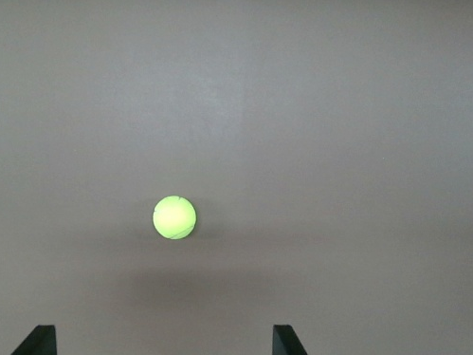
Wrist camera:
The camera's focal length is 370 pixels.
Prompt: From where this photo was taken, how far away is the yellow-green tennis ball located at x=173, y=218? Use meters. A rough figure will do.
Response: Approximately 0.54 m.

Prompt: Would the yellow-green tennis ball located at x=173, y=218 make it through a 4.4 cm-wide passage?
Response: no

